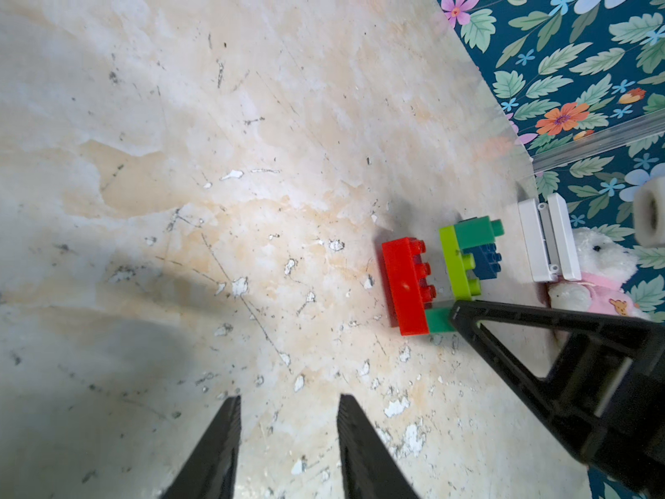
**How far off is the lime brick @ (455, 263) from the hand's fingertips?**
5.8 inches.

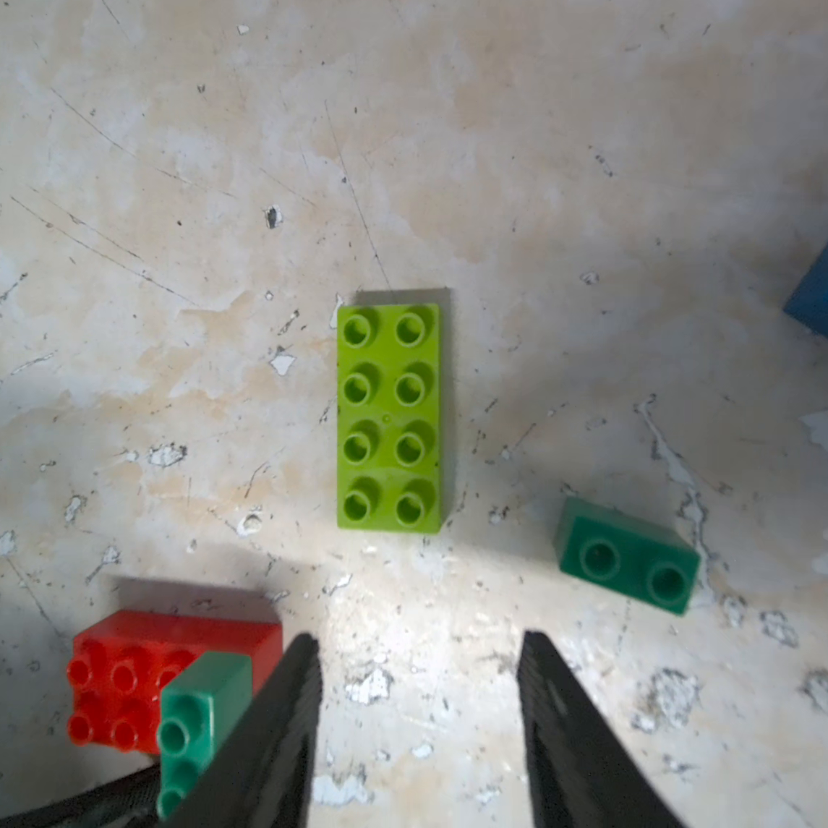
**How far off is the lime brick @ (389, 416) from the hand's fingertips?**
2.5 inches.

